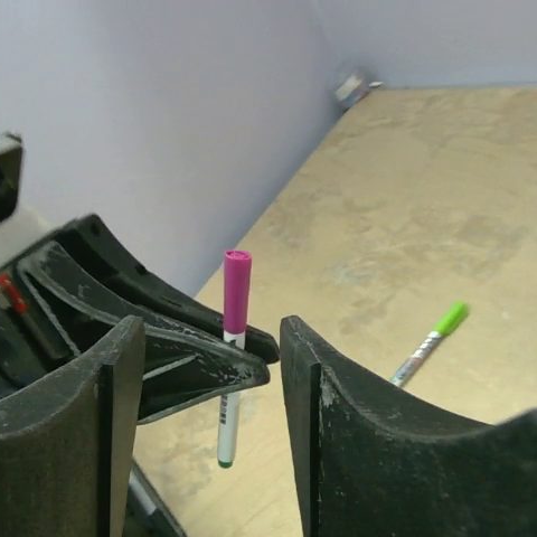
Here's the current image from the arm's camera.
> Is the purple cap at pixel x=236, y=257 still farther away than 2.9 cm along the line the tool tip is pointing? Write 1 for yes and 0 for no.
1
